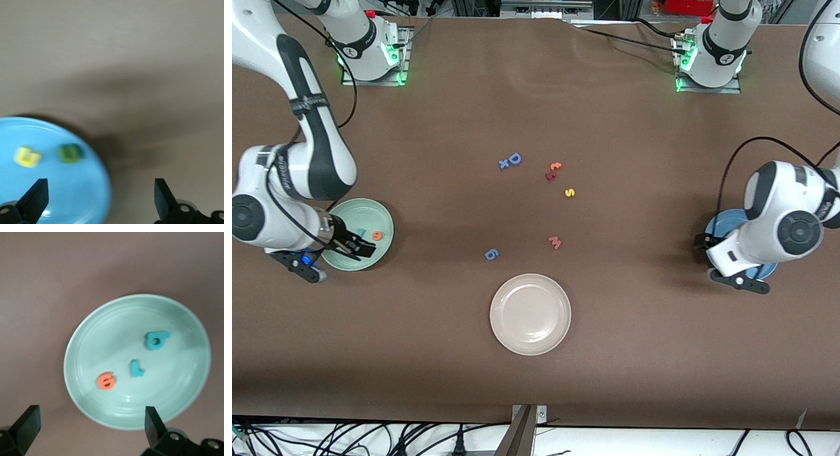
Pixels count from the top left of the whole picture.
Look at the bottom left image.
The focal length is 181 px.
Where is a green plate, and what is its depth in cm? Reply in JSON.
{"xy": [161, 386], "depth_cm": 27.8}
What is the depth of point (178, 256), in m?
0.225
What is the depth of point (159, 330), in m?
0.250
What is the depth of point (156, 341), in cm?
25.5
